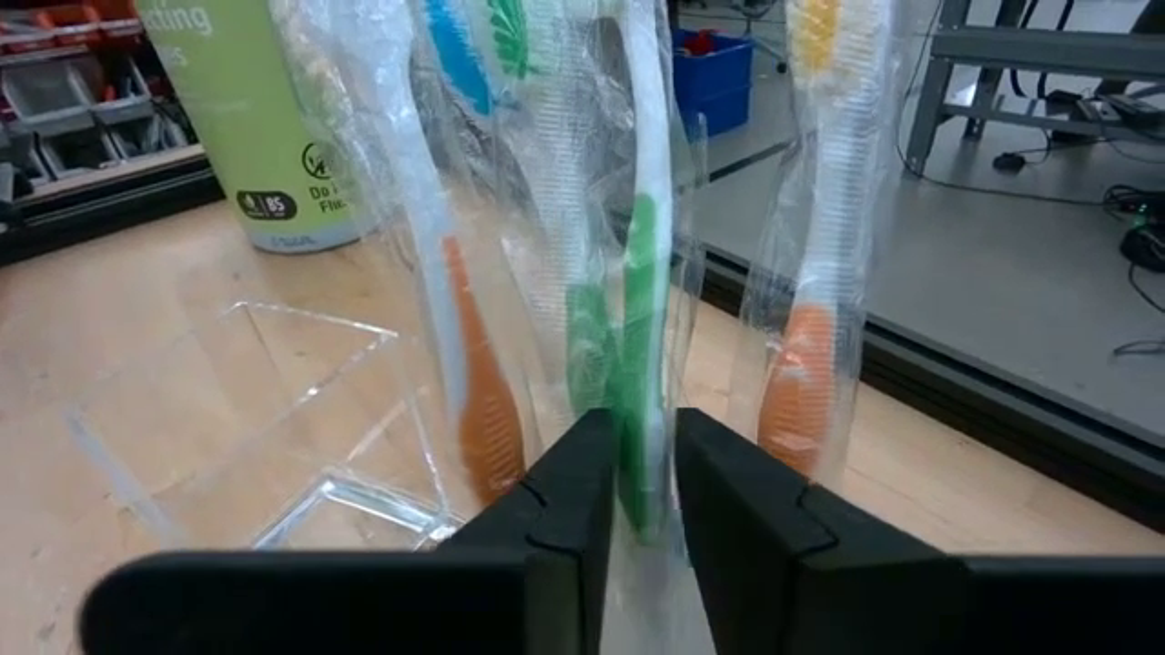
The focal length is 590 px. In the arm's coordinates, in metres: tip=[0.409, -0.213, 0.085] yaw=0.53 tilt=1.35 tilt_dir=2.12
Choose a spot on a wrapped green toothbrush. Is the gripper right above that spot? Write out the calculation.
Wrapped green toothbrush: pixel (638, 273)
Going straight down, the gripper lands at: (642, 429)
Error right in the image ≈ 0.002 m
Error up in the image ≈ 0.005 m
Image right, in the arm's axes = (cos(yaw), sin(yaw)) = (cos(0.53), sin(0.53)) = (0.863, 0.506)
Image up, in the arm's axes = (-sin(yaw), cos(yaw)) = (-0.506, 0.863)
Move = error right × image right + error up × image up = 0.002 × (0.863, 0.506) + 0.005 × (-0.506, 0.863) = (-0.001, 0.005) m
New position = tip + move = (0.409, -0.213) + (-0.001, 0.005) = (0.408, -0.208) m
Distance to move = √((-0.001)² + 0.005²) = 0.005 m
Lined up (within 0.02 m)? 0.005 < 0.02, so yes
